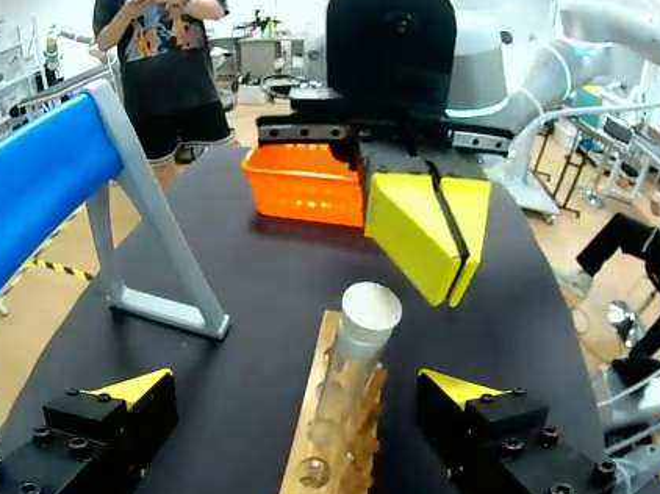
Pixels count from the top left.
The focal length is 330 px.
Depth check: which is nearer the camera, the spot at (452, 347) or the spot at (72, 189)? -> spot at (72, 189)
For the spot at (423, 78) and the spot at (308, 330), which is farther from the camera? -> spot at (308, 330)
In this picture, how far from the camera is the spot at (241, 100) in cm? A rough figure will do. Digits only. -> 340
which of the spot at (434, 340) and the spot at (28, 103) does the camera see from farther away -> spot at (28, 103)
